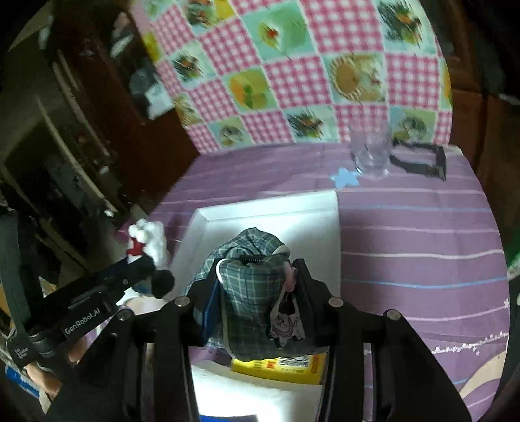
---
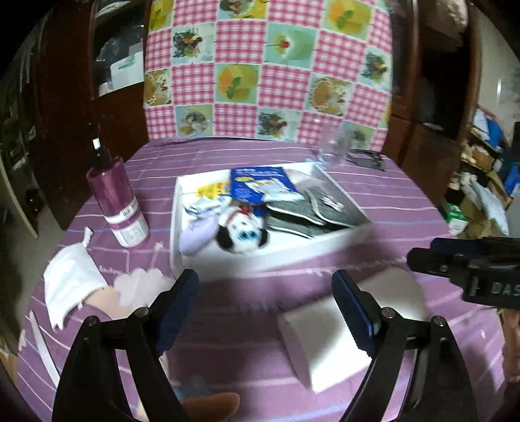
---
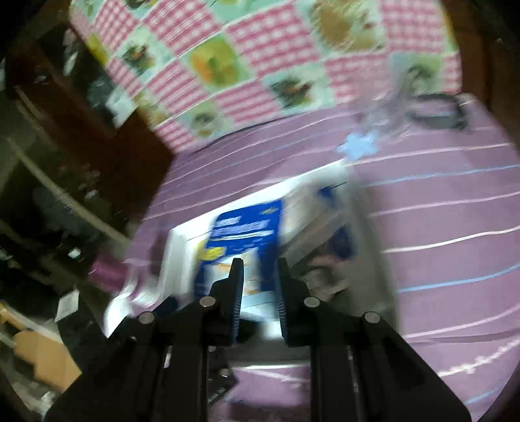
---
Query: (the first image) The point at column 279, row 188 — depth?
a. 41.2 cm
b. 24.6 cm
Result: a
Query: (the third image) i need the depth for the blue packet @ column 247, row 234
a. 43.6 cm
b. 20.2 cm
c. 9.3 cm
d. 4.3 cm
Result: b
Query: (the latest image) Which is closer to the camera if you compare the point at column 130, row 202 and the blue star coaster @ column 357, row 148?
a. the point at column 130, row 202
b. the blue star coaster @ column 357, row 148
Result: b
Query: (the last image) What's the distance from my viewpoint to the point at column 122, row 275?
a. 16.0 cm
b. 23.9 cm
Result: b
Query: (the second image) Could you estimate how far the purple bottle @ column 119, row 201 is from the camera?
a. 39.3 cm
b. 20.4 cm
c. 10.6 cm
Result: b
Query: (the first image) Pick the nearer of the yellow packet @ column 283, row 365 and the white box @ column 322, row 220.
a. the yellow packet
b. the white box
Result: a
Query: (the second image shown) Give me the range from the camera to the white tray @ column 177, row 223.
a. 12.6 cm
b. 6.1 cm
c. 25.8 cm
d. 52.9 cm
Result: c
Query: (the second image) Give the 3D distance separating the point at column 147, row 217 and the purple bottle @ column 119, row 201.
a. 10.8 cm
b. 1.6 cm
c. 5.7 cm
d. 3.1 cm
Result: a
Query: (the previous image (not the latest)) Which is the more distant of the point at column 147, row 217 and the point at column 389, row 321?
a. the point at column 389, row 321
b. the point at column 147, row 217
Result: b
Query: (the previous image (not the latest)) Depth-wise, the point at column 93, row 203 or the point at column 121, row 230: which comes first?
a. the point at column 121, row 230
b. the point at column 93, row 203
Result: a
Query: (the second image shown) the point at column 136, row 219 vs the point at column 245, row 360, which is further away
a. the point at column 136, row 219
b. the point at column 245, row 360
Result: a
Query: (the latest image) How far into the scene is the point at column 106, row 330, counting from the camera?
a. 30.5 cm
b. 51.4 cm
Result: a
